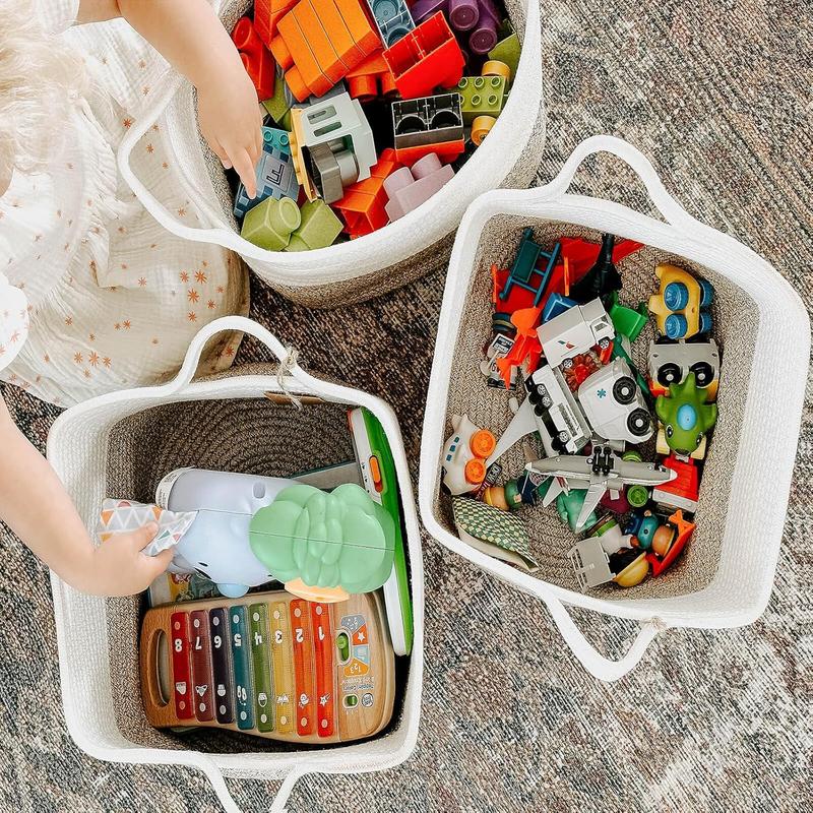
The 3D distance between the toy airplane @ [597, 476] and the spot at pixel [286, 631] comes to 327mm.
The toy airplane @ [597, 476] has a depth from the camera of 1104mm.
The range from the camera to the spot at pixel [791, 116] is 1226mm.
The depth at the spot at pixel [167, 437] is 1216mm.
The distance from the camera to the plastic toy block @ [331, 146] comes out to 1123mm.
